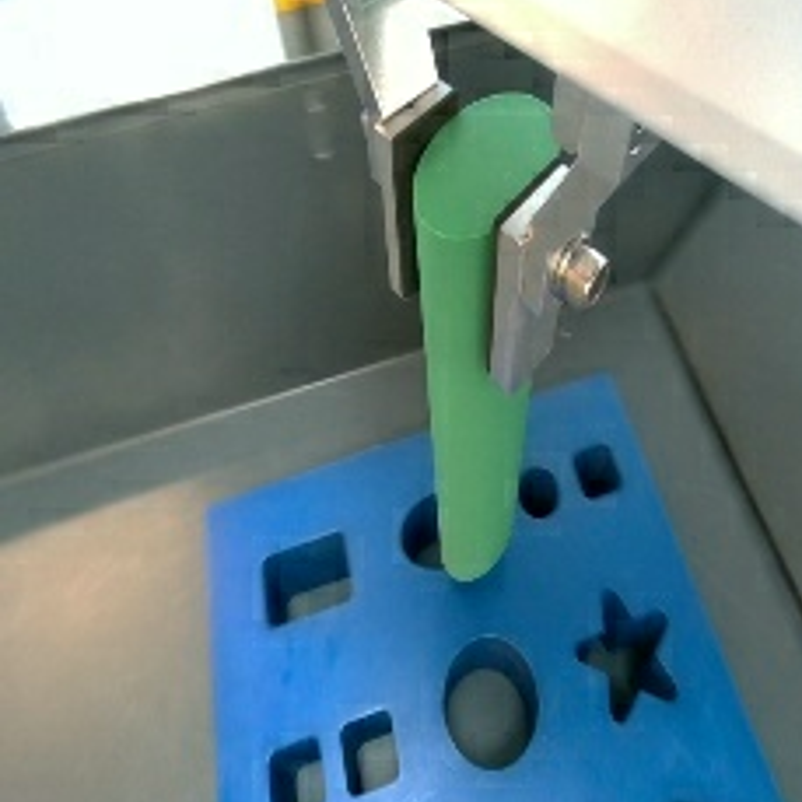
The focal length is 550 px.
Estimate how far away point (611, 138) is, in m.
0.096
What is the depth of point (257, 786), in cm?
23.6
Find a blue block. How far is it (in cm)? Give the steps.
Position in the image: (632, 716)
Edges: (216, 644), (709, 624)
Apparent size = √((709 − 216)² + (644 − 624)²) = 493 px
True size ≈ 23.5 cm
Distance = focal length × true size / apparent size = 550 × 23.5 / 493 = 26.2 cm
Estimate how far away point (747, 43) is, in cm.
6.1
